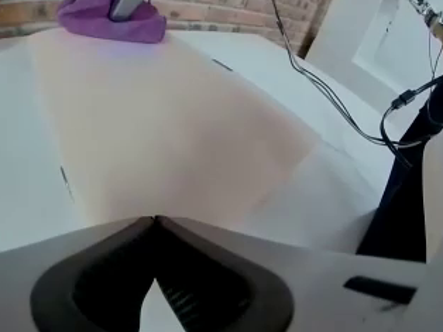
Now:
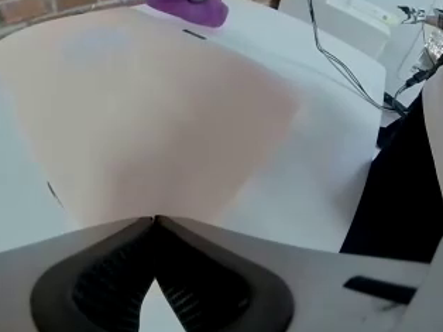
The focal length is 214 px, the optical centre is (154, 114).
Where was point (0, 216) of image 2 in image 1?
[2, 191]
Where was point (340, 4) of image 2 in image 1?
[366, 66]
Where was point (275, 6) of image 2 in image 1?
[302, 56]
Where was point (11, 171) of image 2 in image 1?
[24, 152]
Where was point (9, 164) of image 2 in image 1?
[23, 145]
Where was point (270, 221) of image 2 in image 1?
hidden
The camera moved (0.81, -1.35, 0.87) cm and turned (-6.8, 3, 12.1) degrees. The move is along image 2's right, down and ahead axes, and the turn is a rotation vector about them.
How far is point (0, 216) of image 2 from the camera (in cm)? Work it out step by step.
Same point in image 1: (2, 191)
Lens distortion: too large to triangulate
Depth by eye ≈ 16.0 cm
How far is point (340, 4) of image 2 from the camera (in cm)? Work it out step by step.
Same point in image 1: (366, 66)
Lens distortion: too large to triangulate
Depth by eye ≈ 86.8 cm
